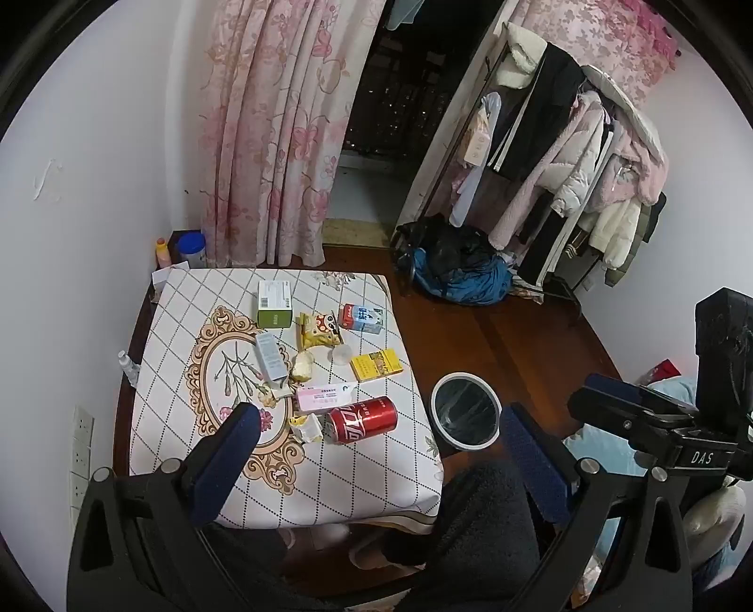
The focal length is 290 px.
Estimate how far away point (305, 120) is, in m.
0.849
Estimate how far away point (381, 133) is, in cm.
233.1
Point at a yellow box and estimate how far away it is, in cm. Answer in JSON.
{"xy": [376, 365], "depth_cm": 58.2}
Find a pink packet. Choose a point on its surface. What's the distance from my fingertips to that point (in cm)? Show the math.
Where the fingertips would meet: pixel (379, 395), depth ≈ 13.1 cm
Pink packet: pixel (324, 398), depth ≈ 47.4 cm
Forward = object depth - fingertip depth = 47.4 - 13.1 = 34.3 cm
Right of the fingertips ≈ -9.3 cm
Down from the fingertips ≈ 10.0 cm
Total distance = sqrt(forward^2 + right^2 + down^2) = sqrt(34.3^2 + (-9.3)^2 + 10.0^2) = 36.9 cm
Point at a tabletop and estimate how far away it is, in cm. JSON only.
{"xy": [367, 480], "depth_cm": 43.3}
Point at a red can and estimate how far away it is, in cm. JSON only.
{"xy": [362, 418], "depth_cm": 44.0}
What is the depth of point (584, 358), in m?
1.581
